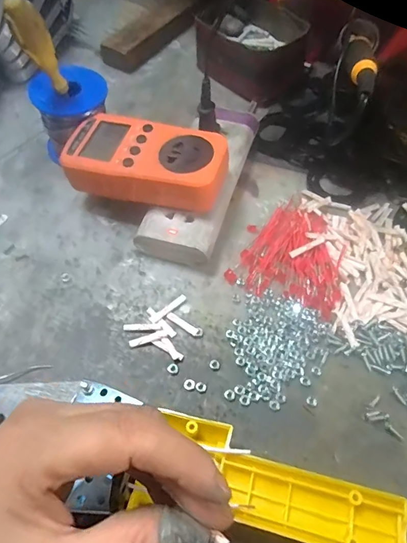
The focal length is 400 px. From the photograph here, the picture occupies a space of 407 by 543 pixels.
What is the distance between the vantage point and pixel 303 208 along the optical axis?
36.3cm

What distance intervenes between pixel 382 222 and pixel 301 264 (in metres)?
0.097

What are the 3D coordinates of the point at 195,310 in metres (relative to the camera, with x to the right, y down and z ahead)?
(-0.007, 0.030, 0.313)

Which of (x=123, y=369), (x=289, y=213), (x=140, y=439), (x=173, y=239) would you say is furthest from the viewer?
(x=289, y=213)

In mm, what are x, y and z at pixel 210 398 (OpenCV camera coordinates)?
(5, 87, 278)

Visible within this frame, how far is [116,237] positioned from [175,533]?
0.802ft

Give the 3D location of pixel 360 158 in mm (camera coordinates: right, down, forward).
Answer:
(154, -110, 396)

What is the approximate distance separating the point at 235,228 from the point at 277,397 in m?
0.147

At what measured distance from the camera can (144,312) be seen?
0.308 m

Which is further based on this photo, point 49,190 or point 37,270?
point 49,190

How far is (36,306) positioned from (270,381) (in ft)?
0.600

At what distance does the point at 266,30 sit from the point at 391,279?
33.0 cm

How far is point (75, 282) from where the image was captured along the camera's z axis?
32.1 centimetres

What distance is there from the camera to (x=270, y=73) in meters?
0.428

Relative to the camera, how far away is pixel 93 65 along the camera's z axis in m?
0.472

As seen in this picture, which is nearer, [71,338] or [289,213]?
[71,338]

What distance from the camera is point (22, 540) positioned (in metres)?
0.134

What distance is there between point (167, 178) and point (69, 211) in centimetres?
10.9

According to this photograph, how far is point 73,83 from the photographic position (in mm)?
355

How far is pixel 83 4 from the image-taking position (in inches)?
20.97

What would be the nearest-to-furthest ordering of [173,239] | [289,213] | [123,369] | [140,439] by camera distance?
[140,439]
[123,369]
[173,239]
[289,213]

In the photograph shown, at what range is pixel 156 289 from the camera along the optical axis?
32.0cm

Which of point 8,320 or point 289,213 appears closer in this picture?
point 8,320
